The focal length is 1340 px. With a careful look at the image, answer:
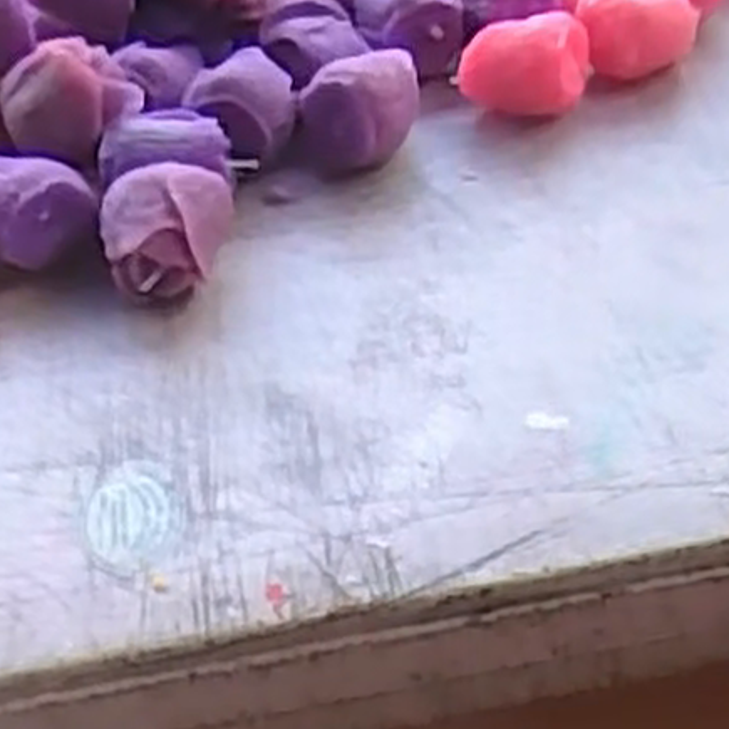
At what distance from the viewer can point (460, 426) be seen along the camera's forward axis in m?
0.366

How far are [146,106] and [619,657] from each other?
244 mm

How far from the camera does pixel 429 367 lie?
386mm

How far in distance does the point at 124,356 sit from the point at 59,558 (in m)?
0.080

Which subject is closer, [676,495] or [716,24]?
[676,495]

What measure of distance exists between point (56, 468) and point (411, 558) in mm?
105

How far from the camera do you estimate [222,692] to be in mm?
328

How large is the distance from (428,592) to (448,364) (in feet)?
0.273

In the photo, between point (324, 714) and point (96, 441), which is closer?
point (324, 714)

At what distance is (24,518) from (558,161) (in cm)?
22.4

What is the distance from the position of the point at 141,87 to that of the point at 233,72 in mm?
32

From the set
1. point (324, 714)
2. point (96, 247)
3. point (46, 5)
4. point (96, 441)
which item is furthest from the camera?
point (46, 5)

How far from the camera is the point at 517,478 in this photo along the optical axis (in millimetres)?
350

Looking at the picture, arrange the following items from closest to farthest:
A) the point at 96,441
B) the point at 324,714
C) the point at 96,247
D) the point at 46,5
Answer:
the point at 324,714, the point at 96,441, the point at 96,247, the point at 46,5

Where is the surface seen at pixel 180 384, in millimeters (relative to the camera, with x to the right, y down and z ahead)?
(-53, 6, 393)

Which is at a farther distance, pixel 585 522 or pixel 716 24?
pixel 716 24

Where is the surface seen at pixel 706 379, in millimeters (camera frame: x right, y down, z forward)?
(96, 4, 372)

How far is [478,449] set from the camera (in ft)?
1.176

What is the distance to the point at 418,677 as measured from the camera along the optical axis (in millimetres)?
333

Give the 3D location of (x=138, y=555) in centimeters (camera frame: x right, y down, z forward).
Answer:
(-5.8, 4.9, 34.4)

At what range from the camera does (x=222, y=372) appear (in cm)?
39.7

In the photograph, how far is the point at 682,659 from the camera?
341 mm

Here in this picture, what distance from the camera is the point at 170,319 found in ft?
1.369
